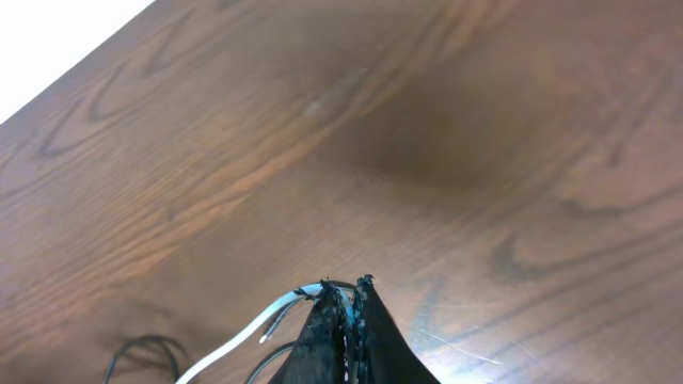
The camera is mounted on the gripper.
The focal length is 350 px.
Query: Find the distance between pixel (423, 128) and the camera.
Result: 34.7 cm
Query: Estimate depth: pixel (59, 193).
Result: 45.8 cm
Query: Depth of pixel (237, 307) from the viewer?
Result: 35.4 cm
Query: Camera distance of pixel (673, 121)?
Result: 29.0 cm
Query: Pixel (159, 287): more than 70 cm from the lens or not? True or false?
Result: false
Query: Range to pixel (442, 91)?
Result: 35.1 cm
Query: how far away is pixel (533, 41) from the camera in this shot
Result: 33.8 cm
